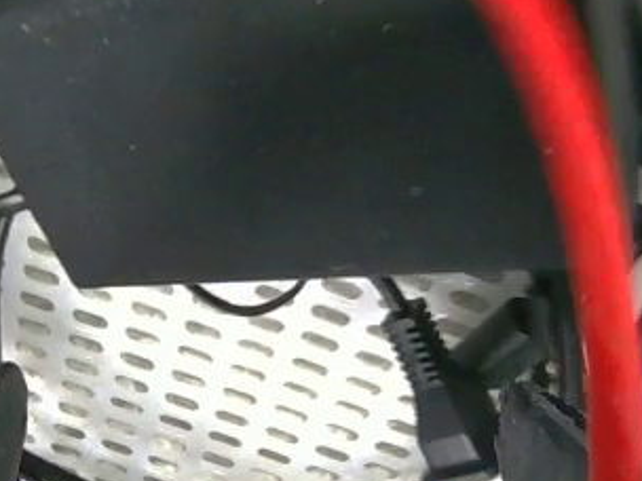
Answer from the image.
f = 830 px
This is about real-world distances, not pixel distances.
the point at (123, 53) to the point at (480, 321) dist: 11 cm
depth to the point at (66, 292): 21 cm
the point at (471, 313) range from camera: 20 cm
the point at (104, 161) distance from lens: 14 cm
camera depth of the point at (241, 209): 13 cm
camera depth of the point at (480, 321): 20 cm
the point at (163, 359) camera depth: 22 cm
